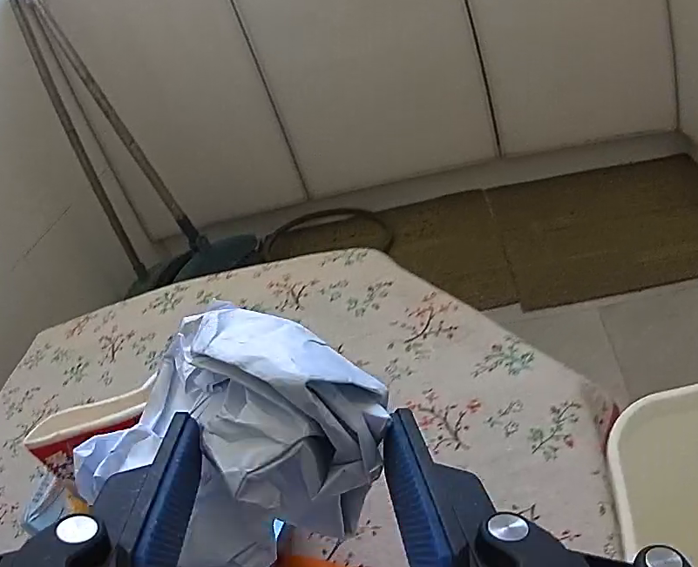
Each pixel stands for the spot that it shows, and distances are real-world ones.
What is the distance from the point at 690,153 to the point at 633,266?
0.421 metres

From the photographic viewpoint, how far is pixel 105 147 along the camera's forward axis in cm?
105.3

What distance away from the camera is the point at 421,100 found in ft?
3.157

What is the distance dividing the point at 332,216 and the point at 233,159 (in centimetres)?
24.2

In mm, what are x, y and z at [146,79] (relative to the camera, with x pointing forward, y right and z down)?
(956, -390, -407)

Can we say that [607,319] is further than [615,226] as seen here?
No

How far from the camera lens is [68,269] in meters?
0.896

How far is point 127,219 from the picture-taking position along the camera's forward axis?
1129 mm

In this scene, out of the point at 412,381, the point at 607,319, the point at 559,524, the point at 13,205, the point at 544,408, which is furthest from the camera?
the point at 13,205

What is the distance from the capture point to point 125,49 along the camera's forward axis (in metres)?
0.917

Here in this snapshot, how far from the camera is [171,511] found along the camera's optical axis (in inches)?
3.40

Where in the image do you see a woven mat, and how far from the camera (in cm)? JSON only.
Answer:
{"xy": [592, 234], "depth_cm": 88.5}

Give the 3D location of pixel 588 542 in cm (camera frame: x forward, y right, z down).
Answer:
(25.2, 13.6, 14.1)

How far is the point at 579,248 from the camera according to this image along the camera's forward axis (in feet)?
2.849

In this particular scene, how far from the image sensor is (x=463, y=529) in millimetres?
78

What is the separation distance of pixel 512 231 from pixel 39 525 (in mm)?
879

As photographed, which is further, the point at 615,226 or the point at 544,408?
the point at 615,226

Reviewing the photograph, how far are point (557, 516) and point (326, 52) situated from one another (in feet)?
2.826

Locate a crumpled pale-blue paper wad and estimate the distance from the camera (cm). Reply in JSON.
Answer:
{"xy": [269, 443], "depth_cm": 10.7}
